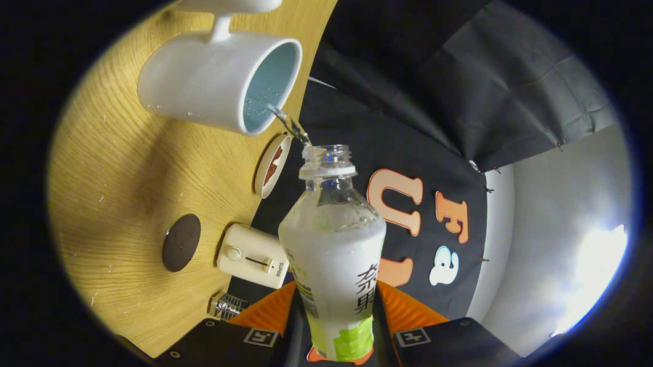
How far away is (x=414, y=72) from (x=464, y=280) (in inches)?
50.89

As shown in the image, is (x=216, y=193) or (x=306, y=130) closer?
(x=216, y=193)

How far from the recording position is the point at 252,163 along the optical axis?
0.379 m

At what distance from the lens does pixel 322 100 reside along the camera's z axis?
914mm

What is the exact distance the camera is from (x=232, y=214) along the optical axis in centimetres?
36.6

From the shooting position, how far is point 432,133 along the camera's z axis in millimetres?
1043

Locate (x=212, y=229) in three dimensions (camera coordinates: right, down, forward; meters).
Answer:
(-0.186, 0.081, 0.280)

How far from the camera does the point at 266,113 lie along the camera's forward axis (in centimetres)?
12.6

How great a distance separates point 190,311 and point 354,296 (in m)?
0.372

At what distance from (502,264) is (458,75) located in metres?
1.960

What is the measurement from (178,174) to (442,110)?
45.66 inches

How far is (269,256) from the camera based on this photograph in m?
0.348

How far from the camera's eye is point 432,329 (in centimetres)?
5.6

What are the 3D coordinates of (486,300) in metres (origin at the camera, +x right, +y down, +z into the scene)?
(1.554, 1.283, 1.153)

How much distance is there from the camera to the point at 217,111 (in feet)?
0.251

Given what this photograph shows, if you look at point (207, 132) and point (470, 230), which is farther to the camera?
point (470, 230)

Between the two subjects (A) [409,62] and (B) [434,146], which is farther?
(B) [434,146]

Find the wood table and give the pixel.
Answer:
[119,176]
